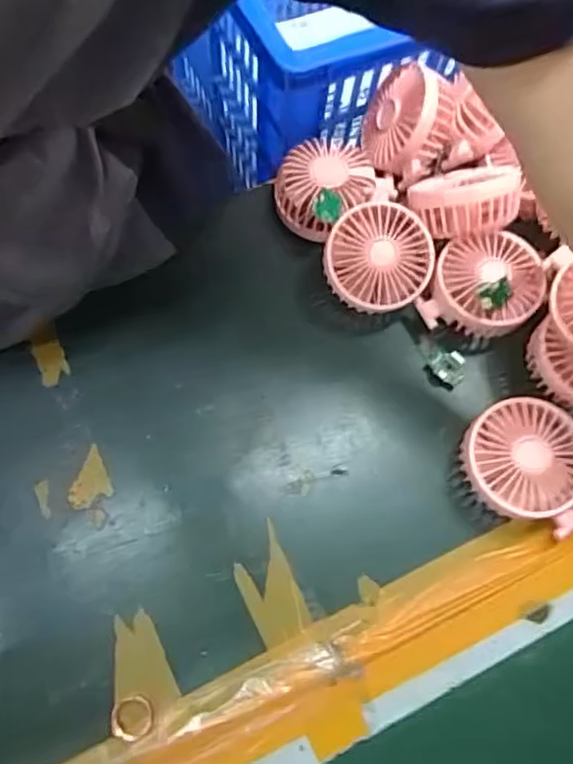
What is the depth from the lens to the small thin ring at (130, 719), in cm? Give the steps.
Opposite edges: (132, 695), (132, 743)
Actual size across the view ~ 3.4 cm
Size in pixels = 743 - 695 = 48 px
Focal length ~ 590 px
Depth = focal length * actual size / size in pixels = 590 * 3.4 / 48 = 41.8 cm
